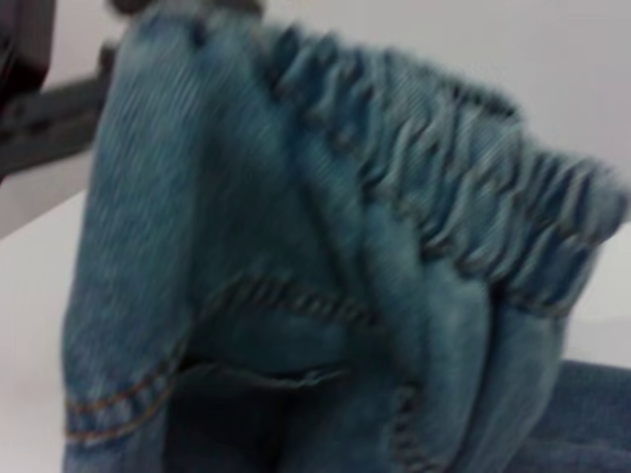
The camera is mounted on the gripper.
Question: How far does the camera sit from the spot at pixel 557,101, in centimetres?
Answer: 39.2 centimetres

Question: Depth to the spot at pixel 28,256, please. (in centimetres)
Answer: 62.8 centimetres

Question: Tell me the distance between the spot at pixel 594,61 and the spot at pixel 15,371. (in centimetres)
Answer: 45.8 centimetres

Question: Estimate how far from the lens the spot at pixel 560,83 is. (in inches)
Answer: 15.1 inches

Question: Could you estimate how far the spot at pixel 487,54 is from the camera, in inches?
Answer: 15.5 inches

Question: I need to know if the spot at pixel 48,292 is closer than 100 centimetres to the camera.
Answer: yes

